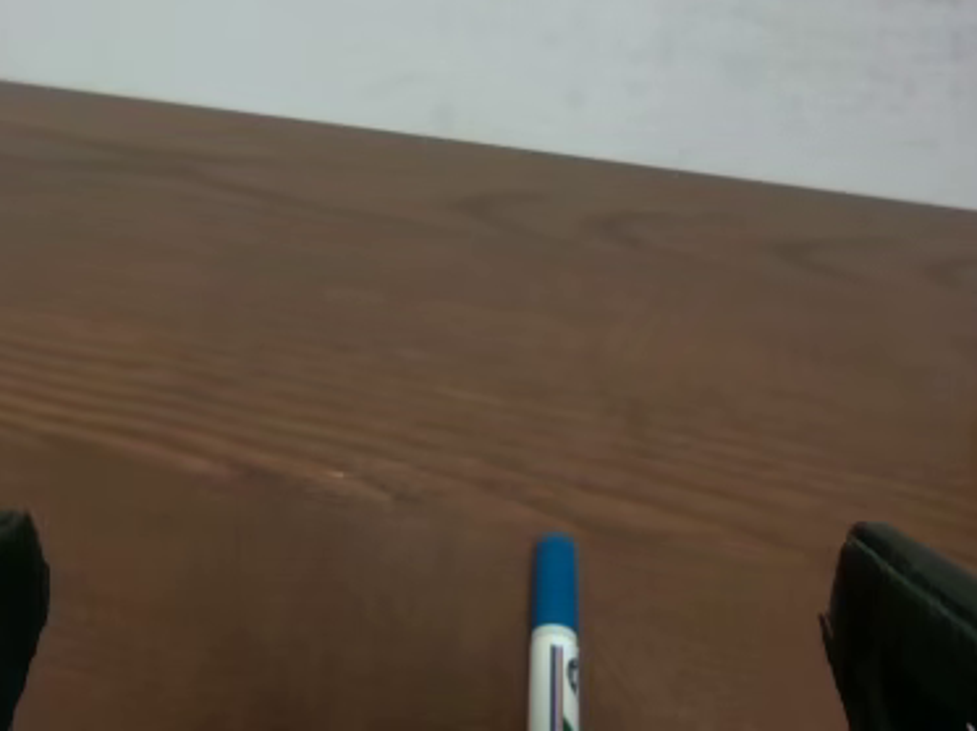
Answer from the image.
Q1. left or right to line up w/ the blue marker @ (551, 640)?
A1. right

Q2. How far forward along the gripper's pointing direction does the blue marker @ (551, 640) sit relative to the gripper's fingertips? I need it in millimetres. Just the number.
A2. 110

